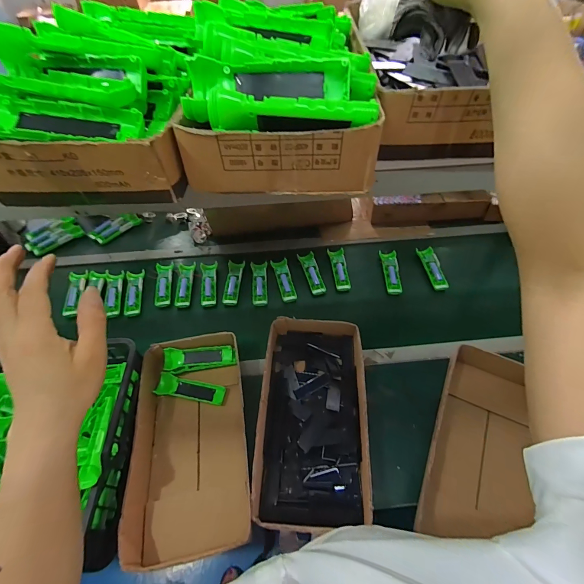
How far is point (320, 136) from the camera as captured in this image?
310 mm

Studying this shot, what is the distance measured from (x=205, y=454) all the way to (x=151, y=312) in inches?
17.59

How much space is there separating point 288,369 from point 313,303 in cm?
23.2

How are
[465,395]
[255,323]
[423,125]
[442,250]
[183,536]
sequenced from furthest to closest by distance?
[442,250] → [255,323] → [465,395] → [183,536] → [423,125]

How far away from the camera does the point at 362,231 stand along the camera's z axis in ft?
3.65

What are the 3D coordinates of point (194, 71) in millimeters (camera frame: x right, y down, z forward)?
(-100, -225, 323)

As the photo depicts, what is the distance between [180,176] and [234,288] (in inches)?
24.39

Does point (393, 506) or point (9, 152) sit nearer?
point (9, 152)

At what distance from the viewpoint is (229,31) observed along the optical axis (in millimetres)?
327

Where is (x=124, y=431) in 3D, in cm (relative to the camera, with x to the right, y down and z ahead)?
(-35.0, 29.1, 66.8)

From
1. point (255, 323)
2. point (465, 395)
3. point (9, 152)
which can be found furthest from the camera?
point (255, 323)

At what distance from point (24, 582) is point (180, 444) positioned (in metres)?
0.48

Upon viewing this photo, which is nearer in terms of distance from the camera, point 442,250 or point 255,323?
point 255,323

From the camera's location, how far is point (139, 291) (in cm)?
96.9

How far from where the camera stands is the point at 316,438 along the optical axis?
2.222ft

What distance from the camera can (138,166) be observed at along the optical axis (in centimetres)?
32.0

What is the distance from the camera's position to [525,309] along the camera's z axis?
246 millimetres

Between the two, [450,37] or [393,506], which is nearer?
[450,37]

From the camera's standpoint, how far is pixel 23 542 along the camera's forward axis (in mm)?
250

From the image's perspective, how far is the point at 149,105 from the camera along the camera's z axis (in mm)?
372

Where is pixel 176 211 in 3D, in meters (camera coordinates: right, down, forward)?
(-0.429, -0.300, 1.186)

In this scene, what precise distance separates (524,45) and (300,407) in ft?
2.25
